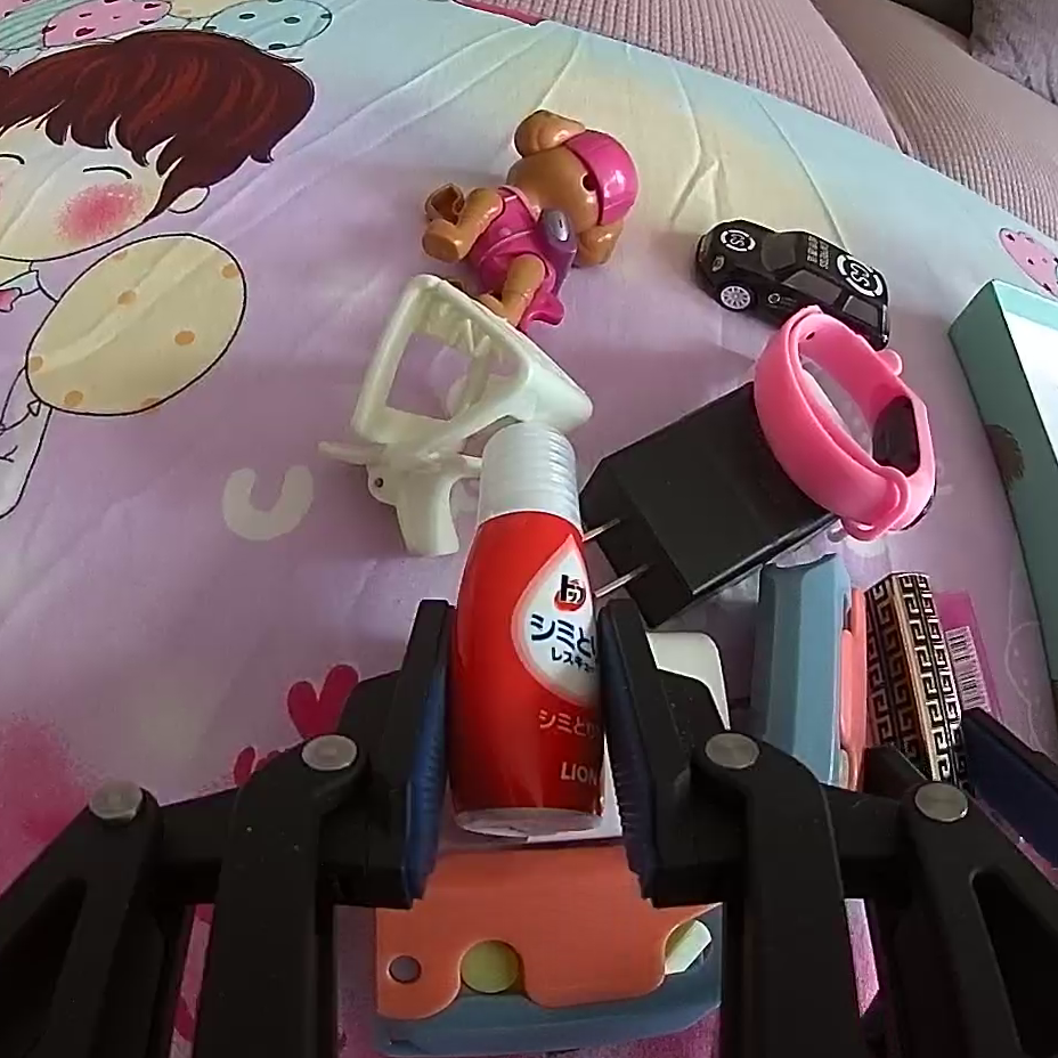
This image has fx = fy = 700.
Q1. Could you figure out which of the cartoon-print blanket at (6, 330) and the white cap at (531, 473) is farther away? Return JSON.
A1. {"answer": "cartoon-print blanket"}

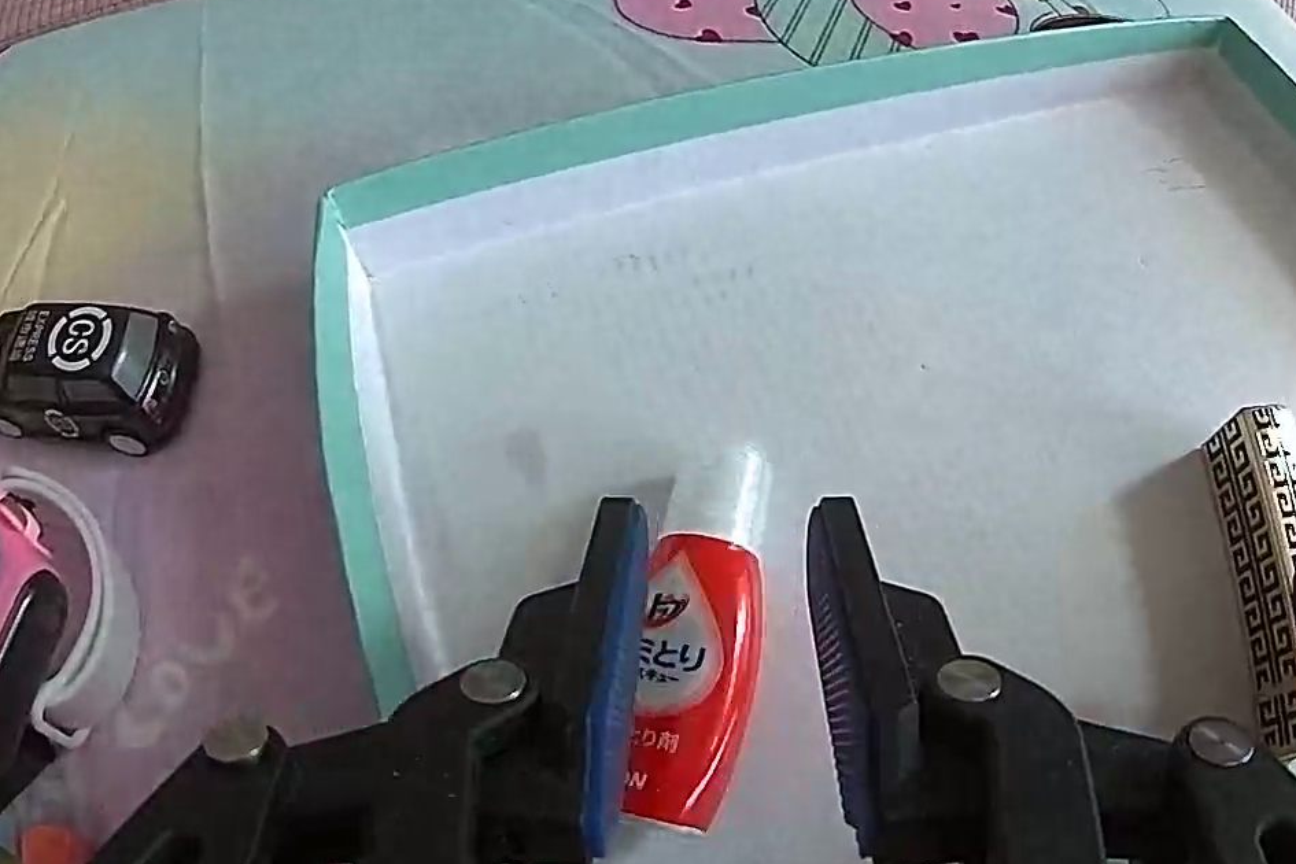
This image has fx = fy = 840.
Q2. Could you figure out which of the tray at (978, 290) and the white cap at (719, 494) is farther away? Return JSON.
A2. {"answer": "tray"}

